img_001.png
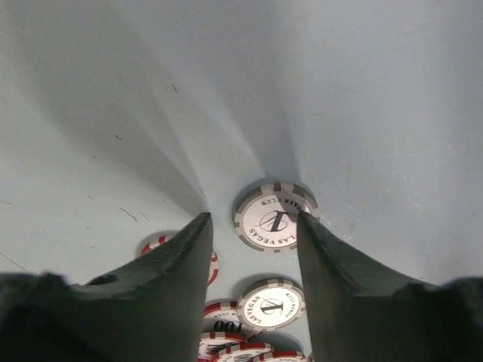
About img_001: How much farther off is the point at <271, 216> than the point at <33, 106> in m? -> 0.028
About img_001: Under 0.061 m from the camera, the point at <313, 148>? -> no
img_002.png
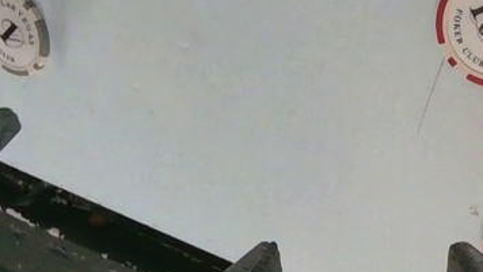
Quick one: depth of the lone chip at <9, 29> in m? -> 0.291
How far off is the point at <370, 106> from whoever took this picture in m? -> 0.211
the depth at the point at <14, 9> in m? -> 0.285
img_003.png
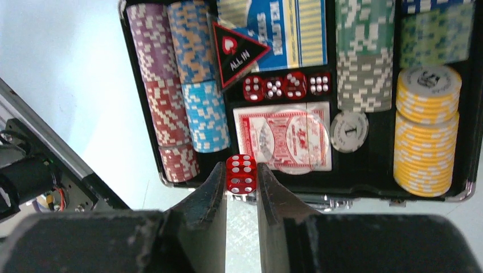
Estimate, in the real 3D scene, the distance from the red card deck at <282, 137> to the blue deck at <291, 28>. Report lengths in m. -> 0.094
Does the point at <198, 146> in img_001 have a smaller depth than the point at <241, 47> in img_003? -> yes
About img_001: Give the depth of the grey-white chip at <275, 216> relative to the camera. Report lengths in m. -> 0.149
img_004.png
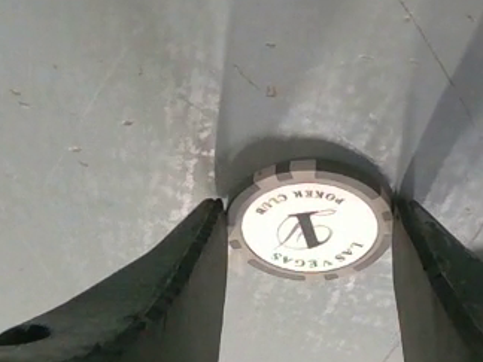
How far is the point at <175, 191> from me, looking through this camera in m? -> 0.157
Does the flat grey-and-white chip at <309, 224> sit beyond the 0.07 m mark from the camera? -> yes
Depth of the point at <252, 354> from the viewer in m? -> 0.207
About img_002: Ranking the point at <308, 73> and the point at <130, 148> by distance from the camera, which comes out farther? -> point at <130, 148>
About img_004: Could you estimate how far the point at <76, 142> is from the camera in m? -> 0.150
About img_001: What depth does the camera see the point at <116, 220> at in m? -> 0.151
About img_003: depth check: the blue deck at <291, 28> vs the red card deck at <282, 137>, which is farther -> red card deck
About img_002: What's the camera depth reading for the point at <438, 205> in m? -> 0.210
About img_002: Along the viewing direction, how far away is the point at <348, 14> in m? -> 0.203
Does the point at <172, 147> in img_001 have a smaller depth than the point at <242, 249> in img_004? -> yes
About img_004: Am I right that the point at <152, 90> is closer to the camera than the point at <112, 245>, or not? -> yes
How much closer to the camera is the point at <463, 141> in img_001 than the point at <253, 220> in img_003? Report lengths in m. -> 0.177
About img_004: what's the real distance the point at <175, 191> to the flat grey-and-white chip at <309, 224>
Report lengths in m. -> 0.033
